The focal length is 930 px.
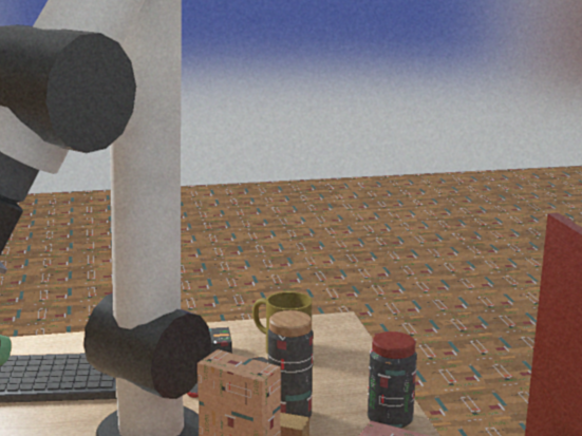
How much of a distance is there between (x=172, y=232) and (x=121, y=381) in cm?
20.1

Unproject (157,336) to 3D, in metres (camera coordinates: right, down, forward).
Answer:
(-0.155, 0.137, 1.069)

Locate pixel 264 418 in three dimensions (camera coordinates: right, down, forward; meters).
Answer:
(-0.029, 0.218, 1.002)

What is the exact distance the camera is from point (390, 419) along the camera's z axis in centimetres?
123.7

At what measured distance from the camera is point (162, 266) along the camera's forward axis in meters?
1.077

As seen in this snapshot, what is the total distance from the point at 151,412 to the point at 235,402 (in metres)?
0.162

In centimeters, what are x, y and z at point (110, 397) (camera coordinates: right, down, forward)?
(-25.8, 25.7, 131.0)

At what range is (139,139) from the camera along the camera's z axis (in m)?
1.030

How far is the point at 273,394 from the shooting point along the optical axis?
101.1 cm

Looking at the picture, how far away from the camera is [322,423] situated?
125.9 centimetres

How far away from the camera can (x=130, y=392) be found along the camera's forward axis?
1.120 m

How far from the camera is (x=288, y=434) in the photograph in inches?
44.94

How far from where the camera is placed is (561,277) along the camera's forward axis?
162.3cm

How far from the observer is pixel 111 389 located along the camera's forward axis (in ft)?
4.309
